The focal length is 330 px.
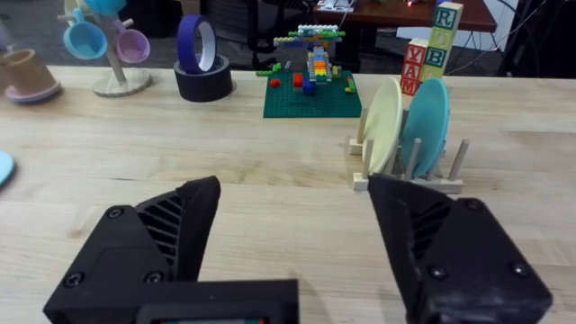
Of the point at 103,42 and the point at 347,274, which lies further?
the point at 103,42

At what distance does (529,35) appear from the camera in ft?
5.588

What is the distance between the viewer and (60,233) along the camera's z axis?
34.9 cm

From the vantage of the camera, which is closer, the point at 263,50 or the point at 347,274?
the point at 347,274

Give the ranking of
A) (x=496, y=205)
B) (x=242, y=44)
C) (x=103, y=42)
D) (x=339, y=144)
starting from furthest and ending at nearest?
(x=242, y=44)
(x=103, y=42)
(x=339, y=144)
(x=496, y=205)

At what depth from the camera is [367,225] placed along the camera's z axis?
0.356 meters

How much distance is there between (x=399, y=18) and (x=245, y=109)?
95.8 cm

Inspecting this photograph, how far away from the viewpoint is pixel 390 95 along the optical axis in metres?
0.369

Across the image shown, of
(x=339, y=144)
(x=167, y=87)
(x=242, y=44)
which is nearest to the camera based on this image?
(x=339, y=144)

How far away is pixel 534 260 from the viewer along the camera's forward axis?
1.057 ft

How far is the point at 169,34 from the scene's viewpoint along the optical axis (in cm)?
328.9

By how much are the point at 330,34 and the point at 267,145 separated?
21.3cm

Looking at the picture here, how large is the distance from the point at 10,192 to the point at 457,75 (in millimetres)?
2721

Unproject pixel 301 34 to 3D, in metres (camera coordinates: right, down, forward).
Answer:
(0.014, -0.198, 0.531)

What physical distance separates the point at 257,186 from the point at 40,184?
268mm

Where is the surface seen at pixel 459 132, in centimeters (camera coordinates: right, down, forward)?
(24.8, -3.7, 48.8)

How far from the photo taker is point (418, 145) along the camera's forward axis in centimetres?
35.3

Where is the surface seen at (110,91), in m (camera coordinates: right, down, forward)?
(-0.316, -0.115, 0.571)

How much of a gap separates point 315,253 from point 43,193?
1.086ft

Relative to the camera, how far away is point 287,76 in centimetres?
61.6

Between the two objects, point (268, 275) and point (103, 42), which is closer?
point (268, 275)

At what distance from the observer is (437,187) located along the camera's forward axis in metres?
0.390

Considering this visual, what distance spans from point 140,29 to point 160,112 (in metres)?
3.182
